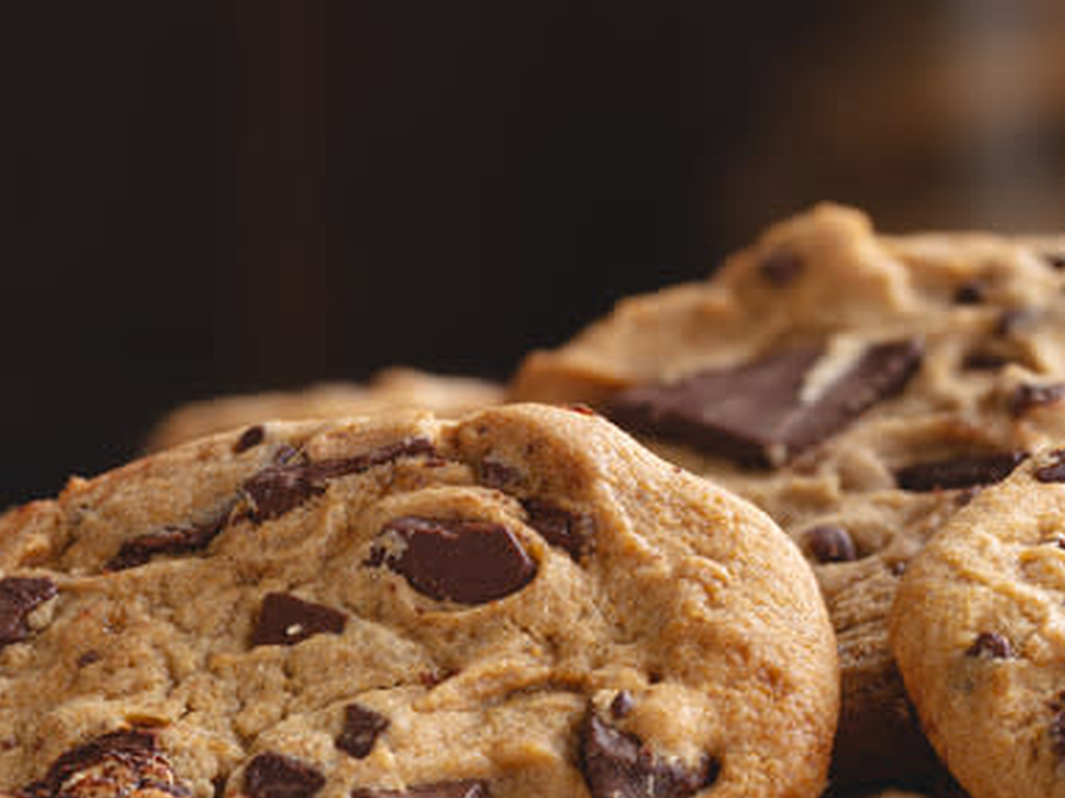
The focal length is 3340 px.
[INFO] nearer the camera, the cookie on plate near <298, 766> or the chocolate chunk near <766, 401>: cookie on plate
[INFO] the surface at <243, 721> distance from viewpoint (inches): 9
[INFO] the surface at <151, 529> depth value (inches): 10
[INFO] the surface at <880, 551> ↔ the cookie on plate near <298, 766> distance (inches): 2
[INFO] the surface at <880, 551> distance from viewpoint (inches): 10
